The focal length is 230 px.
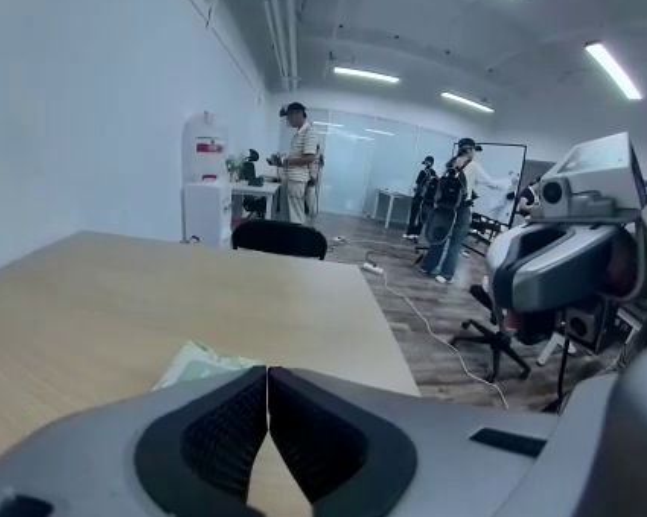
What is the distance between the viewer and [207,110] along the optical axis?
1.59 m

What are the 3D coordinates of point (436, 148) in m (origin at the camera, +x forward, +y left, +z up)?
(5.039, -2.720, 2.510)

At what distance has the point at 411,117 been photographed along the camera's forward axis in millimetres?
4760

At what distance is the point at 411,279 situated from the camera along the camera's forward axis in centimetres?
280.1

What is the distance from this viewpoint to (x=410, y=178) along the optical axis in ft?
17.13

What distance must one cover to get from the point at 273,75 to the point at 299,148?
309.9cm

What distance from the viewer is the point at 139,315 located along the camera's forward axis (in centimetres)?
32.0

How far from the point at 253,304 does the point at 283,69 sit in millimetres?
4690

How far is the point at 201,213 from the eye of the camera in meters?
1.46

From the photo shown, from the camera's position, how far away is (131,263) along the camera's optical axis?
45.9 centimetres

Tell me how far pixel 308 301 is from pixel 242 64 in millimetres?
3339

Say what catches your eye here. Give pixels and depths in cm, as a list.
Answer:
- pack (204, 362): 21.9 cm

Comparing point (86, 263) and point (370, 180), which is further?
point (370, 180)

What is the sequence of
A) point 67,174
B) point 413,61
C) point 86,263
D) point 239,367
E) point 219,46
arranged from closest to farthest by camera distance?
point 239,367, point 86,263, point 67,174, point 219,46, point 413,61

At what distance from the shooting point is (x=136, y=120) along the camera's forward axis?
0.78 metres

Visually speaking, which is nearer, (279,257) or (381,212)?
(279,257)

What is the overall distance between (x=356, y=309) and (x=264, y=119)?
4809 mm

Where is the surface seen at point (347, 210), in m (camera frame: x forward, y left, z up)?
(5.360, -0.582, 1.108)
